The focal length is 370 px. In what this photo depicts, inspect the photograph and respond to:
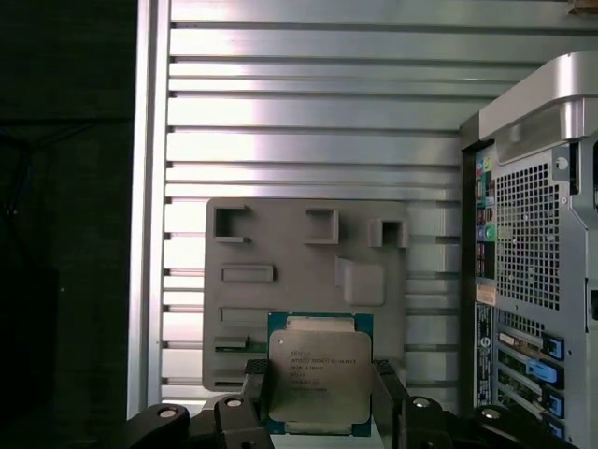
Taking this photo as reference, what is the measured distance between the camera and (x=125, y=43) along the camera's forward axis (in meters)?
1.241

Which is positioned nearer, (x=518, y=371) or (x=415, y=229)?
(x=518, y=371)

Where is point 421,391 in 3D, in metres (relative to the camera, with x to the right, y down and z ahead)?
(0.138, 0.180, 0.407)

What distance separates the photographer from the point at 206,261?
402 millimetres

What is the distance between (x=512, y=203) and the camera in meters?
0.327

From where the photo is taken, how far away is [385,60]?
16.42 inches

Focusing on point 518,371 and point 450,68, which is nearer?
point 518,371

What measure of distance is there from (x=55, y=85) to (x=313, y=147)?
1.239 m

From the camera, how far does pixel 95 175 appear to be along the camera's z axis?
1234 mm

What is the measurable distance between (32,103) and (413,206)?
137.6 cm

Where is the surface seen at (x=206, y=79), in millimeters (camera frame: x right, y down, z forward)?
(-103, -169, 417)

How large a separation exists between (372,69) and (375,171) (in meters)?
0.116

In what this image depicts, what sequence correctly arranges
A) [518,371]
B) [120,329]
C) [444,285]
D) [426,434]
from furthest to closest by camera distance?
[120,329]
[444,285]
[518,371]
[426,434]

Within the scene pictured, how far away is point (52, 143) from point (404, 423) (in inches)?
57.10

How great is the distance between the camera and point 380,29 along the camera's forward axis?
0.418m

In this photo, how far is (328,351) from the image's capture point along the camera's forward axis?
0.152 meters

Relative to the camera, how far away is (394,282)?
0.404 m

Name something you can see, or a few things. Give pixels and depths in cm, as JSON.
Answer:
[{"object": "grey moulded holder plate", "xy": [304, 271], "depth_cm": 40.3}, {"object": "small flat square cpu", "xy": [319, 359], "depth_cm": 15.2}, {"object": "black computer case", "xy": [533, 252], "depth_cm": 29.6}]
